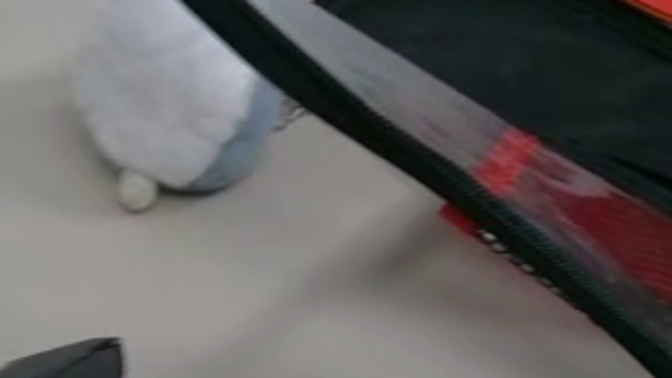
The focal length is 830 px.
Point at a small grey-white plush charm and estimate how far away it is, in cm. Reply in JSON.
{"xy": [176, 93], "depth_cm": 21.4}
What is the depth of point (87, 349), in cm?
9.7
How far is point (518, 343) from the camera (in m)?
0.22
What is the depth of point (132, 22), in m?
0.21
